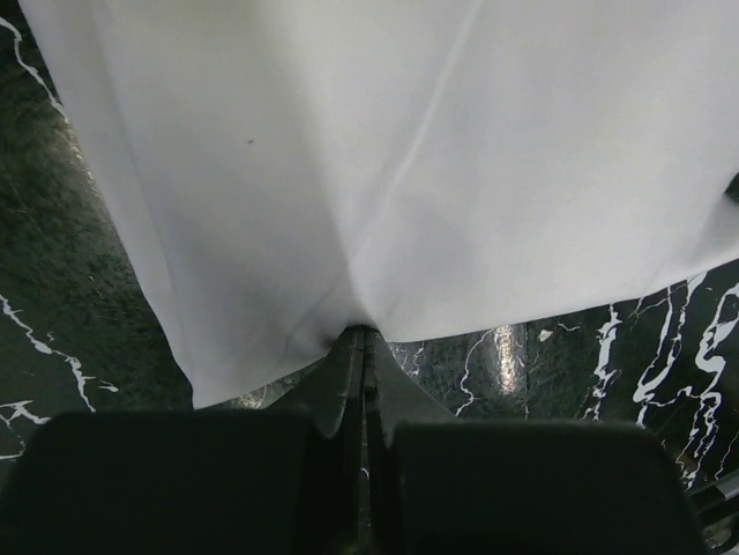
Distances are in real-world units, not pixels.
Going straight from pixel <195, 338> to pixel <569, 184> covers 13 centimetres.
When pixel <413, 126> and pixel <183, 64> are compared by camera distance, the farther is pixel <413, 126>.
The direct distance between pixel <378, 263> and pixel <183, 64> works out to 7 centimetres.
